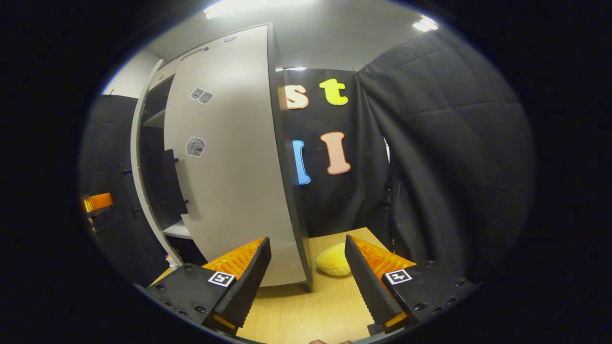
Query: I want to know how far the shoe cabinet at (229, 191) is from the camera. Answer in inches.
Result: 10.6 inches or so.
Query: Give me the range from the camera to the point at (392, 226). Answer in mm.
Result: The camera is 807 millimetres from the point at (392, 226).
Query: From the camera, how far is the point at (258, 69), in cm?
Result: Its depth is about 23.8 centimetres.
